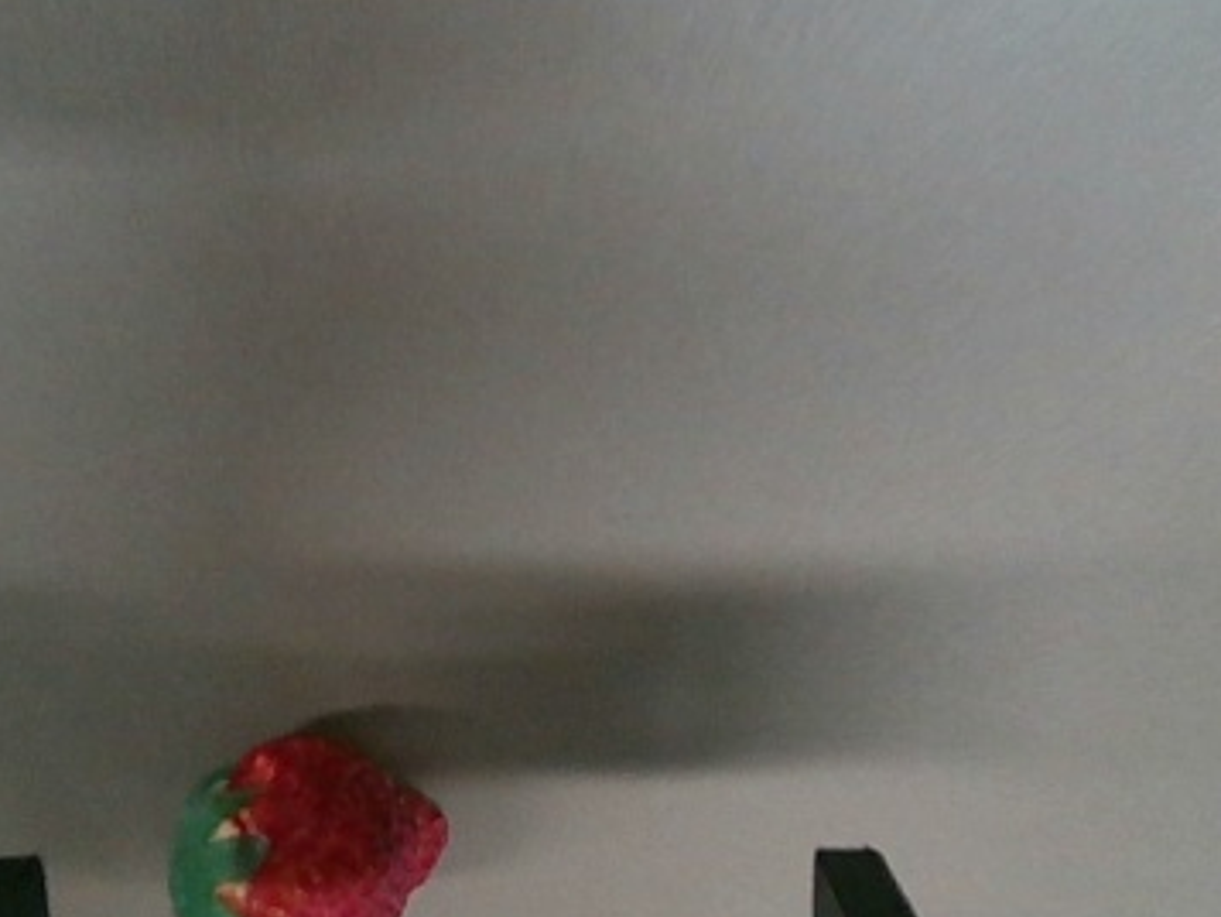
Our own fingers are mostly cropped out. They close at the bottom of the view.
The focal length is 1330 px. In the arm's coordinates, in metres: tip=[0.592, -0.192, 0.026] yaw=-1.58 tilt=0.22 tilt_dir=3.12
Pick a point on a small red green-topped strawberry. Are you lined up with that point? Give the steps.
Small red green-topped strawberry: at (302, 853)
Spot straight below the gripper: (447, 729)
Offset right in the image ≈ -0.018 m
Offset up in the image ≈ -0.002 m
Image right, in the arm's axes = (cos(yaw), sin(yaw)) = (cos(-1.58), sin(-1.58)) = (-0.009, -1.000)
Image up, in the arm's axes = (-sin(yaw), cos(yaw)) = (1.000, -0.009)
Move = offset right × image right + offset up × image up = -0.018 × (-0.009, -1.000) + (-0.002) × (1.000, -0.009) = (-0.002, 0.018) m
Target = tip + move = (0.592, -0.192) + (-0.002, 0.018) = (0.590, -0.174) m
Distance to move = √((-0.002)² + 0.018²) = 0.018 m
Lined up (within 0.02 m)? 0.018 < 0.02, so yes
